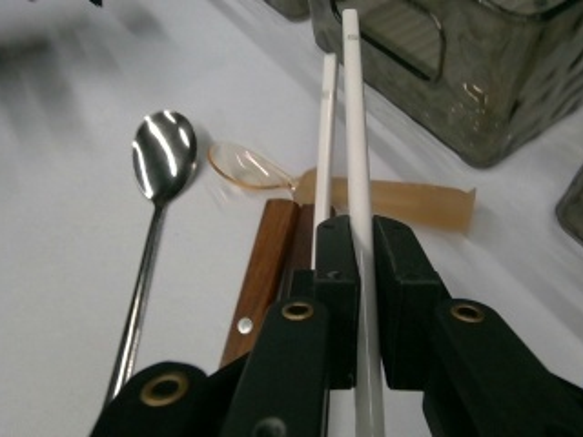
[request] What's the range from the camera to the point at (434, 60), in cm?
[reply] Somewhere near 16.6 centimetres.
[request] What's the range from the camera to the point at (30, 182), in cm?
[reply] Somewhere near 24.2 centimetres.
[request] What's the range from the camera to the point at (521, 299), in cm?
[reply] Somewhere near 14.7 centimetres.
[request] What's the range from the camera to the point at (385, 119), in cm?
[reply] Somewhere near 21.2 centimetres.
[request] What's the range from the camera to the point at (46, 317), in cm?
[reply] Somewhere near 18.7 centimetres.
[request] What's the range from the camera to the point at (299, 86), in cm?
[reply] Somewhere near 24.2 centimetres.
